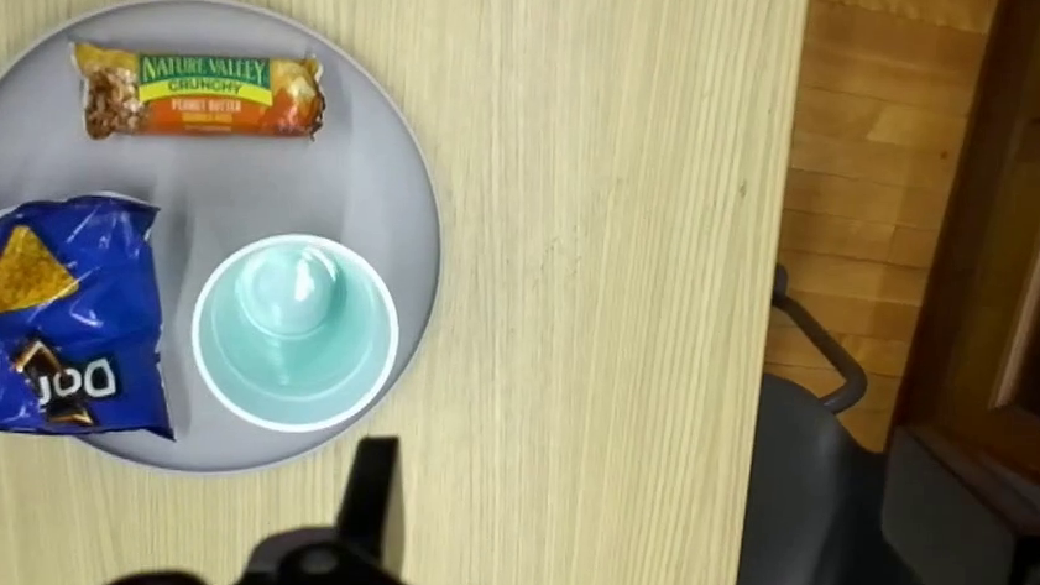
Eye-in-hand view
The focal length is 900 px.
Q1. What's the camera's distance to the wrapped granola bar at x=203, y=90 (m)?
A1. 0.464

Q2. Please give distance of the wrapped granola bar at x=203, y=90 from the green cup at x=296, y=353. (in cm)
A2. 14.9

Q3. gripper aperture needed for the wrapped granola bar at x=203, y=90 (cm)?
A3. 4.0

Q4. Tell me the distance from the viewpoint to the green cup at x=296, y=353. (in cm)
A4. 51.6

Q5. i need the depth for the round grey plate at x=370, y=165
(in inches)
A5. 20.2

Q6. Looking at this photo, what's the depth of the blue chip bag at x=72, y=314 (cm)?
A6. 46.0

